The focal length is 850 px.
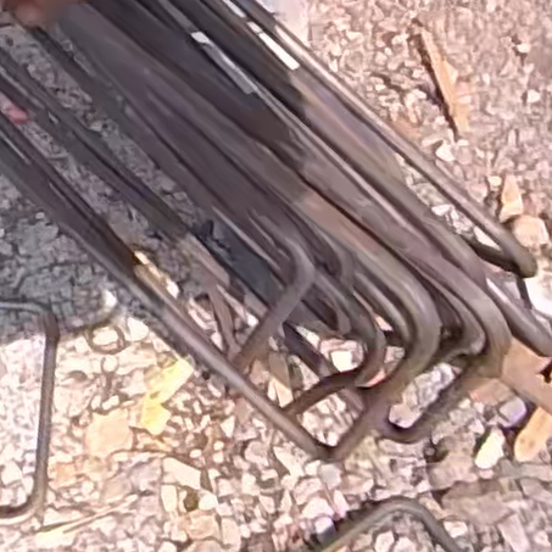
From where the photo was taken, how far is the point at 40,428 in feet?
1.553

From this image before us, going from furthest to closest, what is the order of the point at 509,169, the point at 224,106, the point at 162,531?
the point at 509,169 > the point at 162,531 > the point at 224,106

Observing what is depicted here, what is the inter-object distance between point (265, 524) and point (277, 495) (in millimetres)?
16

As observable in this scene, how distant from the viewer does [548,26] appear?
0.604 metres

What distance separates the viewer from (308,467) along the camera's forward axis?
0.464 m

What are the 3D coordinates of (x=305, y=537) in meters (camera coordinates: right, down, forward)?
(0.014, 0.131, 0.451)

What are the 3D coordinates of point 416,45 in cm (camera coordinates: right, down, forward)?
(9.7, -16.1, 59.2)

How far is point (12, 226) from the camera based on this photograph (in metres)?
0.533

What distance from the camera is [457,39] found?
59.7cm

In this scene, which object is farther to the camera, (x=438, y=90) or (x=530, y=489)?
(x=438, y=90)

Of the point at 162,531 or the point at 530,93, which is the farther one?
the point at 530,93

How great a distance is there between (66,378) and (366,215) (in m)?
0.248

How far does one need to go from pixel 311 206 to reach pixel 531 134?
0.943ft

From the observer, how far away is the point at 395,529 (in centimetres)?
45.1

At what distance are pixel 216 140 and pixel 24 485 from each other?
23.4 cm

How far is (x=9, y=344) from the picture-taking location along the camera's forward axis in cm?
49.6

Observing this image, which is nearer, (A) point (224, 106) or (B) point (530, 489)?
(A) point (224, 106)

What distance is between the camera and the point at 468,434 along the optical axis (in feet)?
1.564

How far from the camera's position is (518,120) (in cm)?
56.7

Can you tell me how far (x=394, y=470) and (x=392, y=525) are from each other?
0.028 metres

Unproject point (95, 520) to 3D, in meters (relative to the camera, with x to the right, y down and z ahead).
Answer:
(-0.094, 0.126, 0.453)

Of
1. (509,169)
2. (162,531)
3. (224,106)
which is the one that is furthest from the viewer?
(509,169)

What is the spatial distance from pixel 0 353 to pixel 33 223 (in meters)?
0.088
